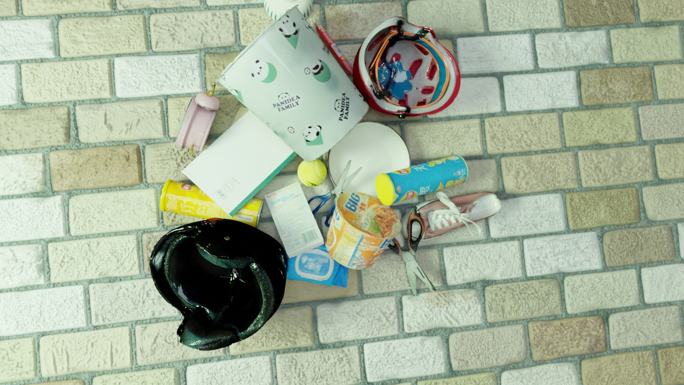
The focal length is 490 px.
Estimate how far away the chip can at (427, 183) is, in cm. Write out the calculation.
Edges: (376, 192), (467, 168)
Actual size parallel to the image plane ≈ 21.2 cm
Apparent size = √((467 − 376)² + (192 − 168)²) = 94 px
Distance from the camera = focal length × actual size / apparent size = 490 × 21.2 / 94 = 110.5 cm
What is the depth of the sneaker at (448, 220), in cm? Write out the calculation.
Edges: (402, 221), (501, 207)
Actual size parallel to the image plane ≈ 22.8 cm
Apparent size = √((501 − 402)² + (221 − 207)²) = 100 px
Distance from the camera = focal length × actual size / apparent size = 490 × 22.8 / 100 = 111.7 cm
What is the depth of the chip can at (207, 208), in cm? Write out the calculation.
Edges: (160, 194), (260, 214)
Actual size parallel to the image plane ≈ 22.3 cm
Apparent size = √((260 − 160)² + (214 − 194)²) = 102 px
Distance from the camera = focal length × actual size / apparent size = 490 × 22.3 / 102 = 107.1 cm
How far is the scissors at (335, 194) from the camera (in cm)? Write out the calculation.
Edges: (361, 167), (327, 227)
Actual size parallel to the image plane ≈ 15.5 cm
Apparent size = √((361 − 327)² + (227 − 167)²) = 69 px
Distance from the camera = focal length × actual size / apparent size = 490 × 15.5 / 69 = 110.1 cm
